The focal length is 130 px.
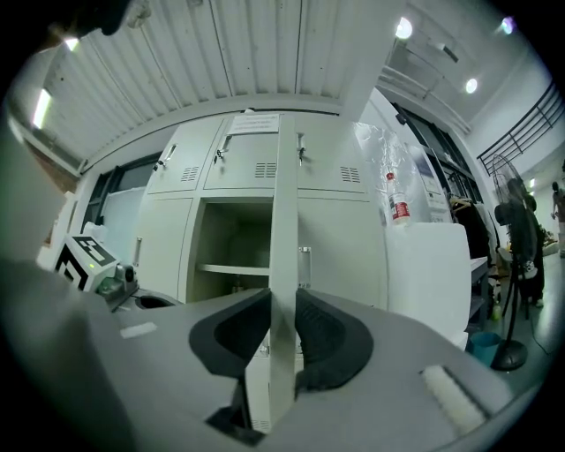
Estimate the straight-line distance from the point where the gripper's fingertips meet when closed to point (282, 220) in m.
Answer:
0.06

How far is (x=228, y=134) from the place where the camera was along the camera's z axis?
1.529 ft

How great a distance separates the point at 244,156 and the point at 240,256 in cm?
51.4

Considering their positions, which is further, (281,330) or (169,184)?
(169,184)

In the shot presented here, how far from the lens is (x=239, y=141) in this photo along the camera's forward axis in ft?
1.50

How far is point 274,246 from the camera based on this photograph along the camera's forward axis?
109mm

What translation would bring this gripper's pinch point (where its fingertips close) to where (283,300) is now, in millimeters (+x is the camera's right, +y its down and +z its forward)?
(6, 11, -5)

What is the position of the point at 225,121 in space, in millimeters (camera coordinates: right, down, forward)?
(-279, -483, 504)

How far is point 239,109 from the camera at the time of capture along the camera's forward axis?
1159mm

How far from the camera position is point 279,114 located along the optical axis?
51.2 centimetres

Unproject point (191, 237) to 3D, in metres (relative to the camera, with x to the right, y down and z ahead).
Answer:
(-0.281, 0.039, 0.350)

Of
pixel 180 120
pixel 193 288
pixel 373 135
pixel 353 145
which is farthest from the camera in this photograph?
pixel 180 120

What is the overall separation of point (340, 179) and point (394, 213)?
235 millimetres

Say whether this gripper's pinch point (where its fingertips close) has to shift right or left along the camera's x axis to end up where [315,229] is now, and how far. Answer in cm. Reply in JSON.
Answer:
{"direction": "right", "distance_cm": 9.2}

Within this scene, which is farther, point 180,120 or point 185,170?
point 180,120

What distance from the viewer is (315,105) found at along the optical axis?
3.648ft

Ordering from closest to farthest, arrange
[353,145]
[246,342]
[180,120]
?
1. [246,342]
2. [353,145]
3. [180,120]

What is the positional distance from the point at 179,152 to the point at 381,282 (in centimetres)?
90.1

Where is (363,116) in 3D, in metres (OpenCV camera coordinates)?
(0.955, -1.307, 1.223)

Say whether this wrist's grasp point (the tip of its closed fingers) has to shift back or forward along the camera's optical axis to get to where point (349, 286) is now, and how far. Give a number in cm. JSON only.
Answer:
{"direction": "forward", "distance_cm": 21.3}

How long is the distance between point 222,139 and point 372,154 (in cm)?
64.8

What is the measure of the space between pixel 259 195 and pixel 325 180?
214 millimetres

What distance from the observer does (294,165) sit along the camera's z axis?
12.6cm

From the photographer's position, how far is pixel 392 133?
2.034 ft

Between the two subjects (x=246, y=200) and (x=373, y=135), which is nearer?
(x=246, y=200)

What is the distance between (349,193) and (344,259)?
0.21 meters

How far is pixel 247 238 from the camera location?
73.9cm
